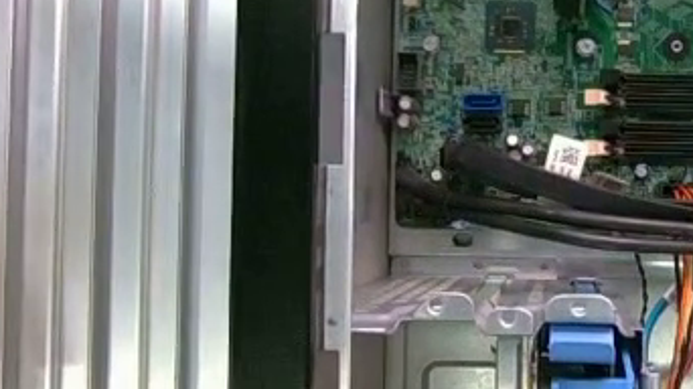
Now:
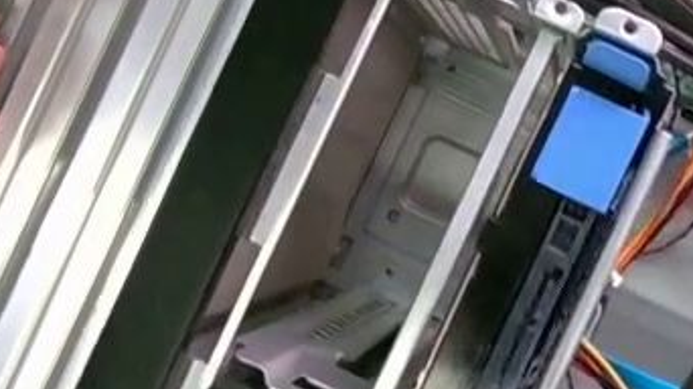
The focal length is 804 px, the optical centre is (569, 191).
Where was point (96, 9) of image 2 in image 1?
[64, 378]
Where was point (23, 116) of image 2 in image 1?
out of view
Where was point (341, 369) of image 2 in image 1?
out of view
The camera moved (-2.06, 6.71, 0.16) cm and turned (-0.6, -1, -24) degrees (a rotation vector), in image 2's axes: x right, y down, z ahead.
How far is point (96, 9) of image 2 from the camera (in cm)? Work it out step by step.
In image 1: (64, 378)
Lens distortion: too large to triangulate
Estimated depth ~ 36.1 cm
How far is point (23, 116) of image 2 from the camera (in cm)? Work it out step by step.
In image 1: out of view, so can't triangulate
Estimated depth ~ 36.1 cm
